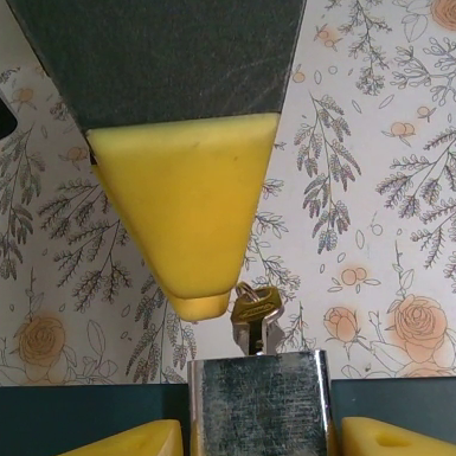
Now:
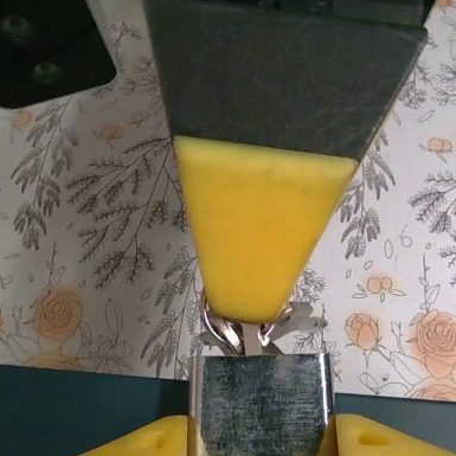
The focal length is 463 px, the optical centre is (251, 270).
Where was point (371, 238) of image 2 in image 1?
[341, 230]
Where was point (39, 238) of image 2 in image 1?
[16, 267]
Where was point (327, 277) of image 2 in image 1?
[301, 274]
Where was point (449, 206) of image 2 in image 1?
[416, 189]
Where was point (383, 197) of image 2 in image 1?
[350, 188]
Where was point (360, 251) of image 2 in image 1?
[332, 245]
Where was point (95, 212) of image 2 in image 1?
[68, 235]
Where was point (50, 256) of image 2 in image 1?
[28, 284]
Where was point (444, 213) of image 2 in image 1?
[412, 197]
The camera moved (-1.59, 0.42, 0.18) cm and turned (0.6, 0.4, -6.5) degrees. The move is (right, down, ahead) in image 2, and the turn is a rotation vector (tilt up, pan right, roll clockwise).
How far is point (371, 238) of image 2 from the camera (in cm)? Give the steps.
Same point in image 1: (341, 230)
Lens distortion: small
Without the rotation = (341, 230) rotated by (-0.6, -0.4, 6.5) degrees = (341, 245)
Disparity in x = 341 - 371 = -30 px
Pixels from centre = 341 - 251 = 90 px
Depth = (focal length * move right - pixels from centre * move ahead) / disparity = (463 * (-1.59) - 90 * 0.18) / (-30) = (-736.17 - 16.2) / (-30) = -752.37 / (-30) = 25.1 cm
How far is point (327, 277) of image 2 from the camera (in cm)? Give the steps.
Same point in image 1: (301, 274)
Lens distortion: small
Without the rotation = (301, 274) rotated by (-0.6, -0.4, 6.5) degrees = (297, 284)
Disparity in x = 297 - 327 = -30 px
Pixels from centre = 297 - 251 = 46 px
Depth = (focal length * move right - pixels from centre * move ahead) / disparity = (463 * (-1.59) - 46 * 0.18) / (-30) = (-736.17 - 8.28) / (-30) = -744.45 / (-30) = 24.8 cm
